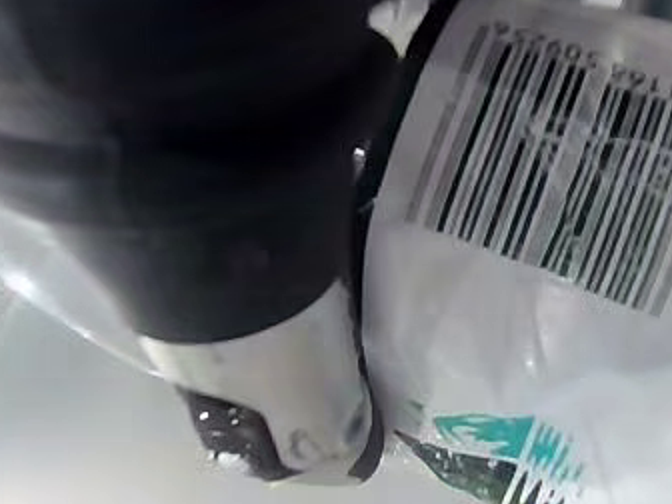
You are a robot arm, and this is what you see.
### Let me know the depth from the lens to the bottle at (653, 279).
65 millimetres

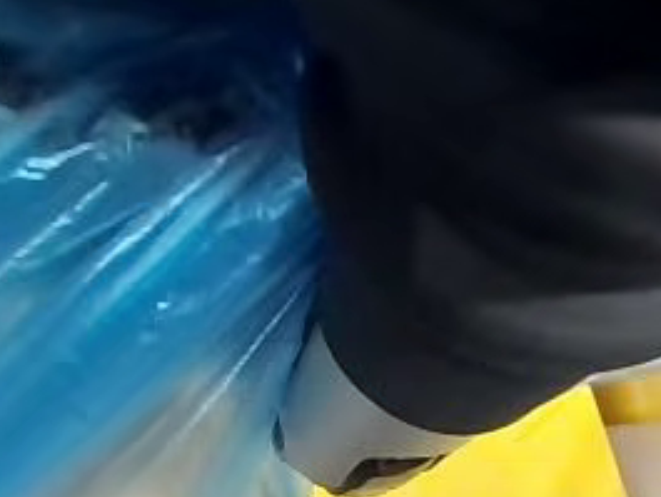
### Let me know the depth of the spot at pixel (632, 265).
64 millimetres

